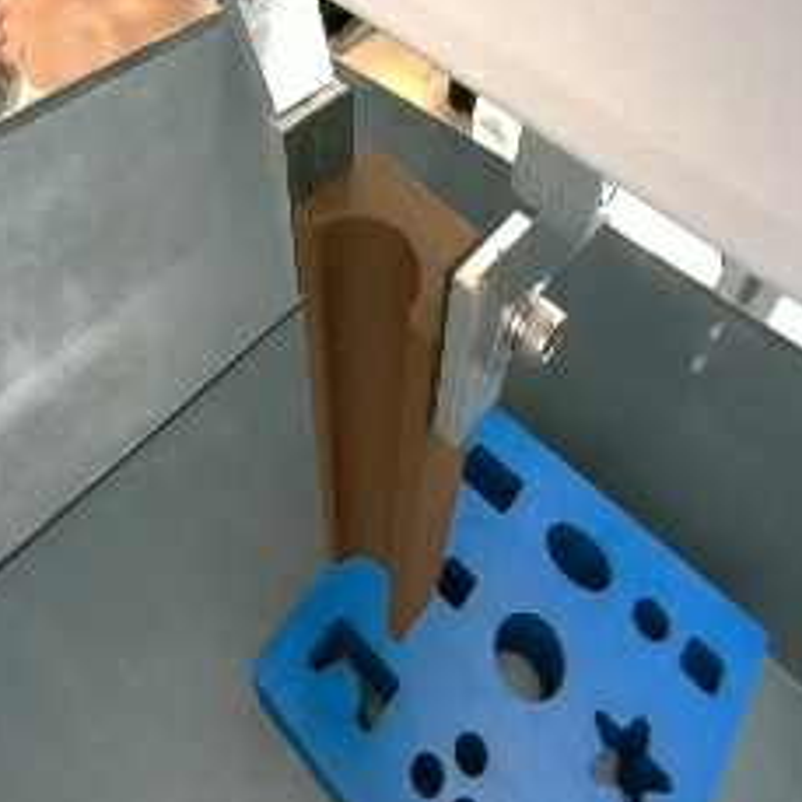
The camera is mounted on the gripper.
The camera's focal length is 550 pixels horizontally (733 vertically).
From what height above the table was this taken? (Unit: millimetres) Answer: 372 millimetres
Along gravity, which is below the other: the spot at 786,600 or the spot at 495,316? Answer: The spot at 786,600
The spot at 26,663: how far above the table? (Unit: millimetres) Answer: 0 millimetres
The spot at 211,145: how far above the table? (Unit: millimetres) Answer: 97 millimetres
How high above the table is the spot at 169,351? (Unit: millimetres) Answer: 30 millimetres
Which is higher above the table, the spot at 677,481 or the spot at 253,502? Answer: The spot at 677,481
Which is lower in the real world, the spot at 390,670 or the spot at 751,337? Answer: The spot at 390,670
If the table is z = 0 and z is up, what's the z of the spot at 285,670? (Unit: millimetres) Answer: 50 millimetres
